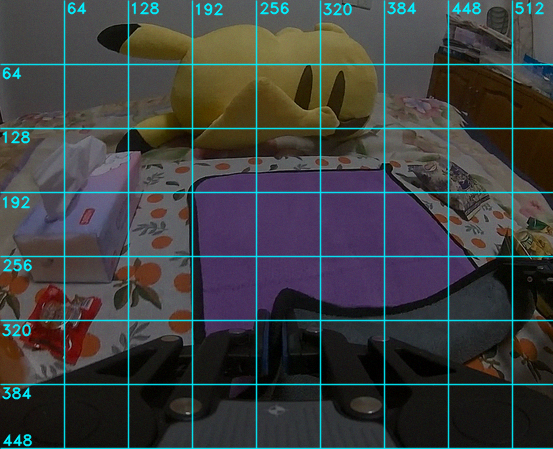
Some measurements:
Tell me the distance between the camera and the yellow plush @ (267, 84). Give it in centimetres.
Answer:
39.7 cm
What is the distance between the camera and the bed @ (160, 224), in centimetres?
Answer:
31.0 cm
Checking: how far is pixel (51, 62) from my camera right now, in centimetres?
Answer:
109.4 cm
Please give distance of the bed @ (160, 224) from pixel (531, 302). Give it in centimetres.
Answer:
37.6 cm
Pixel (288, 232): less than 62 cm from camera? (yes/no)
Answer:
yes
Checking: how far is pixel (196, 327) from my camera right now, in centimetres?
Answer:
20.7 cm
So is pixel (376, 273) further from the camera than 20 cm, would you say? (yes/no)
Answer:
yes
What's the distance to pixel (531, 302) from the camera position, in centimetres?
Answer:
19.4 cm
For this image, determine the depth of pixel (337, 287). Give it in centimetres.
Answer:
25.2 cm
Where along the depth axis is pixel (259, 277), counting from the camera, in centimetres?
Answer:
25.4 cm
